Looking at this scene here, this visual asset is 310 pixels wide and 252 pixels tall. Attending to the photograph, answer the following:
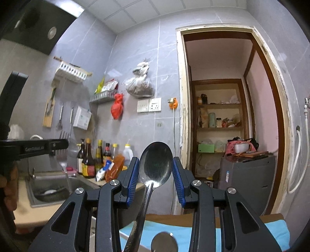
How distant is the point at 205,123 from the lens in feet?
5.85

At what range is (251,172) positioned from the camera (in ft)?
2.29

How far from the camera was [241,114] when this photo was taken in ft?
5.03

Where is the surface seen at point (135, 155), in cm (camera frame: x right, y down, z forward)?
(-12.0, 16.9, 76.2)

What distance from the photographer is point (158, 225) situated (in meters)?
0.27

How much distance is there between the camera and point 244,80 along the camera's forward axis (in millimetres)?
1380

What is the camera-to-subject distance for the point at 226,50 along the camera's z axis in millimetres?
1253

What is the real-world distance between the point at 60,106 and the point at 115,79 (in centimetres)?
52.8

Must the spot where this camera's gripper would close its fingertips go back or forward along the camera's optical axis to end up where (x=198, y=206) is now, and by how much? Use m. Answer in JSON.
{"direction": "back", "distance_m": 0.073}

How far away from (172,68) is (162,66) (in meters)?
0.08

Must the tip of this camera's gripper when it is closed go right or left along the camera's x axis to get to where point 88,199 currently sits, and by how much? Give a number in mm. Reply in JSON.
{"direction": "left", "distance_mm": 45}

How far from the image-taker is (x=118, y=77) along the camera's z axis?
93.5 centimetres

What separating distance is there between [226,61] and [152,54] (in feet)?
5.00

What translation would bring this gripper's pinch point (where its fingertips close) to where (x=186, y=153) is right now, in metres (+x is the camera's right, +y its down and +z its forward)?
(0.183, 0.102, 0.512)

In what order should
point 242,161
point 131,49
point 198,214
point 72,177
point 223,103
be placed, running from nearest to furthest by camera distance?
point 198,214 → point 72,177 → point 242,161 → point 131,49 → point 223,103

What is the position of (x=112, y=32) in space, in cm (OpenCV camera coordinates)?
(-50.7, -120.1, 104.7)

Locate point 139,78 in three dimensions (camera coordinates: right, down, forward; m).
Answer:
(-0.094, -0.339, 0.731)

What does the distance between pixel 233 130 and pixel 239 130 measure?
105 millimetres

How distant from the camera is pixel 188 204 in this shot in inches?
2.55

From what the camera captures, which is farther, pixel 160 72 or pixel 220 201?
pixel 160 72

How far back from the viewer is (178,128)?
670 mm

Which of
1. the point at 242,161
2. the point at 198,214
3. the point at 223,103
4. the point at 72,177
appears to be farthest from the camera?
the point at 223,103

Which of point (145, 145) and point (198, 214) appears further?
point (145, 145)

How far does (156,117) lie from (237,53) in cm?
175.9

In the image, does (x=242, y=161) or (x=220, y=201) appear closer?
(x=220, y=201)

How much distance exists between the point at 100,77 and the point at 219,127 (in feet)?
5.79

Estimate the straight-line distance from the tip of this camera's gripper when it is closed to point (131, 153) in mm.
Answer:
591
